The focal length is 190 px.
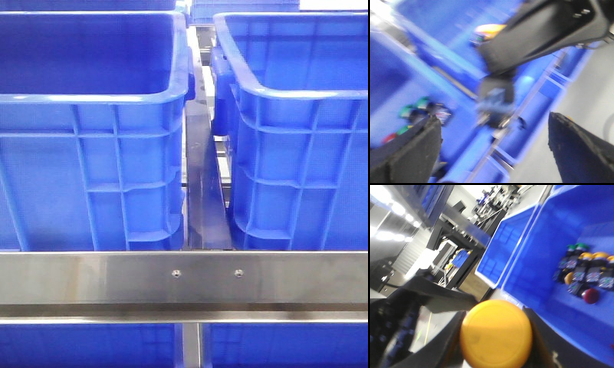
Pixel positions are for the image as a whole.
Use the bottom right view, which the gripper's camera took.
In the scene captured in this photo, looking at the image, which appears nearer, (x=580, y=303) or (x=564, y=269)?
(x=580, y=303)

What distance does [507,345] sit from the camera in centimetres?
9.3

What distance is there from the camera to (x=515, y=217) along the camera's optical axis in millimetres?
844

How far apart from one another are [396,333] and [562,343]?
157mm

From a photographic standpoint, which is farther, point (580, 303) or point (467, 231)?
point (467, 231)

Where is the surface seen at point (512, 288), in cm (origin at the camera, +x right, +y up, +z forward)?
(6.6, -5.0, 57.3)

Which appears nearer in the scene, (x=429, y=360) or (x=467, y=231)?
(x=429, y=360)

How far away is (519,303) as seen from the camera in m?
0.44

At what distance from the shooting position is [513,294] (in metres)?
0.57

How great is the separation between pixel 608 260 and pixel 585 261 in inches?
2.49

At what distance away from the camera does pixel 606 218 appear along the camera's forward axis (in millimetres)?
512

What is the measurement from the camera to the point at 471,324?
9.9 cm

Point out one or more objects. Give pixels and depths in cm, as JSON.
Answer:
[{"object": "blue crate", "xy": [530, 261], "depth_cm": 57.9}, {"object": "yellow button", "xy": [496, 335], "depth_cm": 9.6}]

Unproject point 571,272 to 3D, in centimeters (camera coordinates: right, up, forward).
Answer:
(22.5, -0.2, 52.4)

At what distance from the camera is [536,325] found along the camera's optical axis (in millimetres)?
90

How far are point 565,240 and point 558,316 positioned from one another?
0.785 ft

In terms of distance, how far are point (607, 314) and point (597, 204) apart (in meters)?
0.27

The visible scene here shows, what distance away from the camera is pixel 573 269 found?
0.53 m
